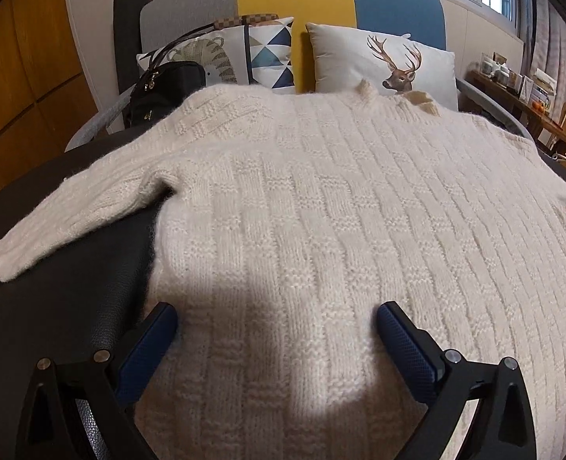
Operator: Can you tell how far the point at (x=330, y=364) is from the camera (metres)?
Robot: About 0.091 metres.
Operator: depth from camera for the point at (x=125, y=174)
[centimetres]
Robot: About 17.2 centimetres.
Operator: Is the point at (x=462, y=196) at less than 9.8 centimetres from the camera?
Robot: No.
